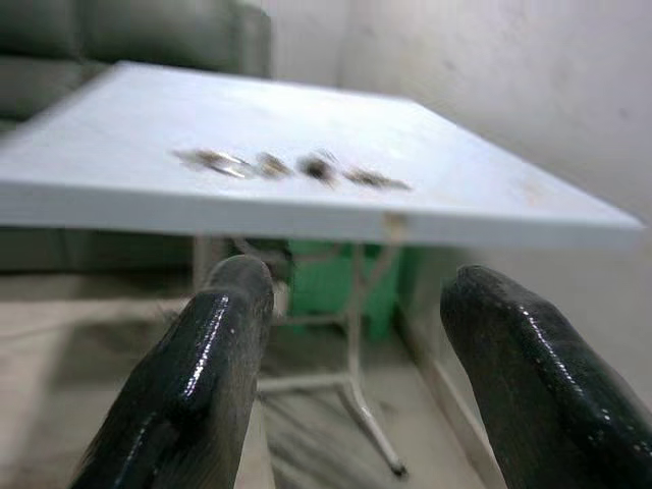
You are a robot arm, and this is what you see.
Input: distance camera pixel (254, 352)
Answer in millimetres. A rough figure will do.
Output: Roughly 82 millimetres
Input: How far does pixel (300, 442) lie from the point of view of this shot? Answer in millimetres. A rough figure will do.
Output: Roughly 959 millimetres
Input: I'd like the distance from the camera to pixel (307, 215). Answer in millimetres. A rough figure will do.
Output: Roughly 407 millimetres
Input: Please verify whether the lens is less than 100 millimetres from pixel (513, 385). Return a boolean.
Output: True
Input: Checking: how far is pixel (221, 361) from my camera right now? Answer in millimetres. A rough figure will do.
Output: Roughly 63 millimetres
